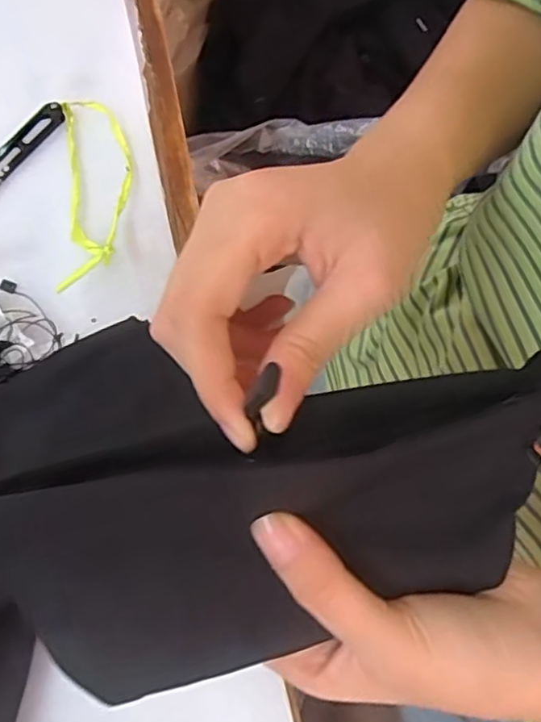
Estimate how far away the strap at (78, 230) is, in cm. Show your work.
Edges: (78, 100), (73, 287)
Real size ~ 12.4 cm
Size in the image = sqrt((78 - 73)**2 + (287 - 100)**2) = 187 px
Focal length ~ 640 px
Depth = focal length * real size / size in the image = 640 * 12.4 / 187 = 42.4 cm
